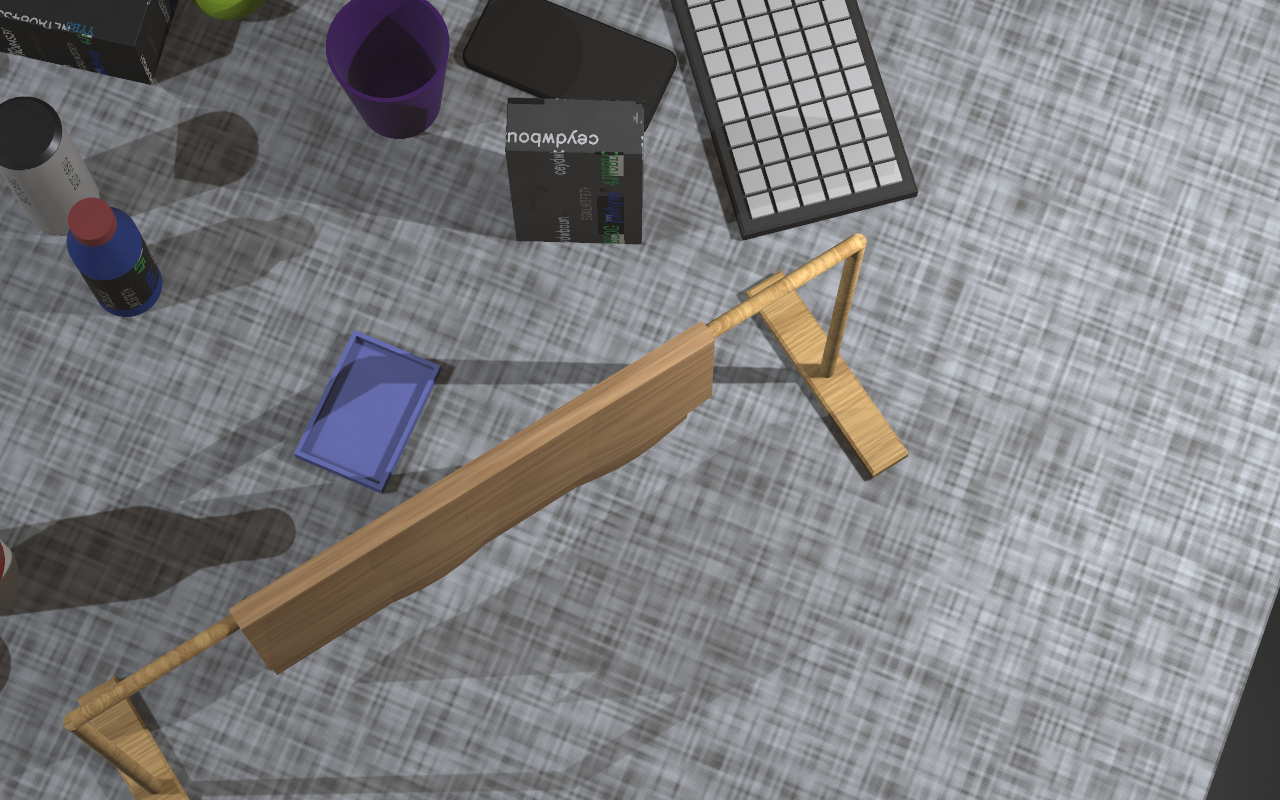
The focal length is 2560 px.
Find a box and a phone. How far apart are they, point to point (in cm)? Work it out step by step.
Box: pixel (576, 169), depth ≈ 169.1 cm
Phone: pixel (567, 55), depth ≈ 185.9 cm
Offset in the image plane ≈ 9.9 cm
Depth offset = 185.9 - 169.1 = 16.8 cm
Total distance = √(offset in the image plane² + depth offset²) = √(9.9² + 16.8²) = 19.5 cm
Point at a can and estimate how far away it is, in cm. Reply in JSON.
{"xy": [42, 163], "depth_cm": 170.3}
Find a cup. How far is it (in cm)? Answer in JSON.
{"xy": [390, 62], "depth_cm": 185.7}
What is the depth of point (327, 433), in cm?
178.2
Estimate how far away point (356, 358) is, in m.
1.797
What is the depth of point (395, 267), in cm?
182.0
